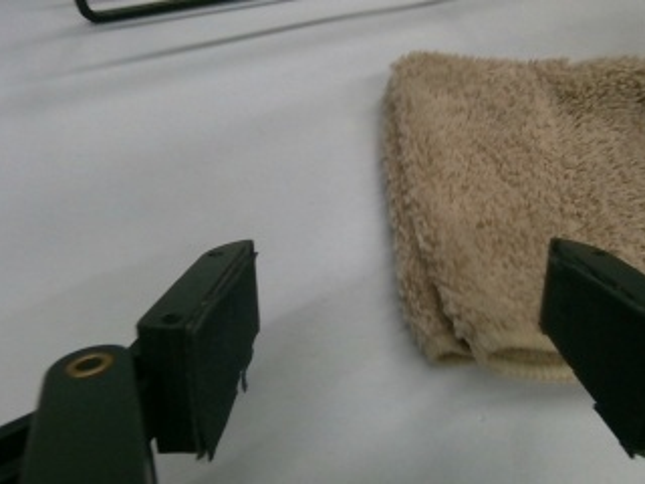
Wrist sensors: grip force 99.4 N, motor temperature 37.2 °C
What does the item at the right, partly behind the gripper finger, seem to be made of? Soft, fluffy fabric
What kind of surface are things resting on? A plain white, cloth-like surface
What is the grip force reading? The grip force reading is 99.4 N.
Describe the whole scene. A folded, fuzzy brown towel lies on a white surface at the right of the view. Two dark gripper fingers reach in from the lower left and the right, with one in front of the towel. Part of a thin black bar or wire shows at the top left.
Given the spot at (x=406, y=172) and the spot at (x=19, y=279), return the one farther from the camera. the spot at (x=406, y=172)
